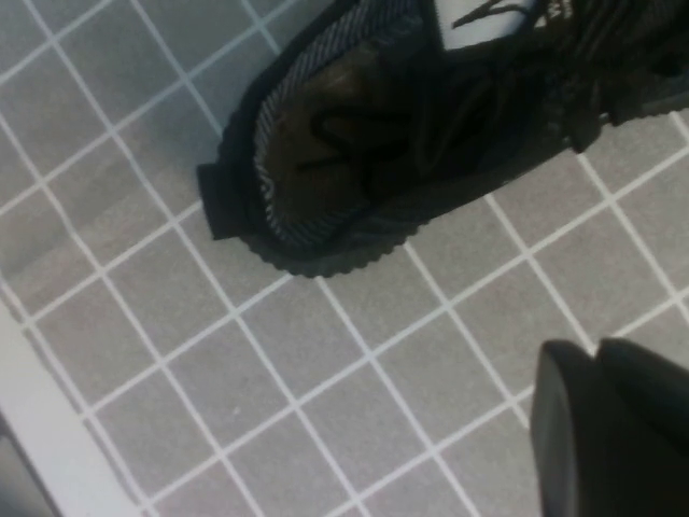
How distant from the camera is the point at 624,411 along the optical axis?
9.0 centimetres

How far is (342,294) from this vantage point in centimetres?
27.9

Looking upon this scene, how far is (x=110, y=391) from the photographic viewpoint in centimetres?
28.8

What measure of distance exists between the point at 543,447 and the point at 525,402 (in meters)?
0.168

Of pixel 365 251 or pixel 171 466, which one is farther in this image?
pixel 171 466

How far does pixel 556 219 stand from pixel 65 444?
0.234m

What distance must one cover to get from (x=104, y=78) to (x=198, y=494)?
0.613ft

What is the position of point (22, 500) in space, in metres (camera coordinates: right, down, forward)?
(-0.140, 0.105, 0.292)

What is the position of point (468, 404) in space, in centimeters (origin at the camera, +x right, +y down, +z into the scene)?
(5.7, 5.8, 27.5)

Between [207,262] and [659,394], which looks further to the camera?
[207,262]

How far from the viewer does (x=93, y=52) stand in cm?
28.6

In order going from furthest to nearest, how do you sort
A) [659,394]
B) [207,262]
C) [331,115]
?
[207,262] → [331,115] → [659,394]

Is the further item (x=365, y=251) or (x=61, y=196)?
(x=61, y=196)

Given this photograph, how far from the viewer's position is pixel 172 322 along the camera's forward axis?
0.285 metres

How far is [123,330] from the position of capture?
0.287 metres

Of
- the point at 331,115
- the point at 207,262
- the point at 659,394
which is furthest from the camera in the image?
the point at 207,262

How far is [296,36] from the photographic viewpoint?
0.276 metres

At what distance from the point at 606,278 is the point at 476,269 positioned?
53 mm

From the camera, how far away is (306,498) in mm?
282

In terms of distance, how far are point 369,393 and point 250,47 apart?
15.7cm

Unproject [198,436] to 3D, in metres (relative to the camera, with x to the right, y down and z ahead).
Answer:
(-0.060, 0.075, 0.285)

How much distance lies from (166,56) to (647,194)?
21.1 centimetres

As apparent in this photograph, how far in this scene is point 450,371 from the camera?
27.6 centimetres
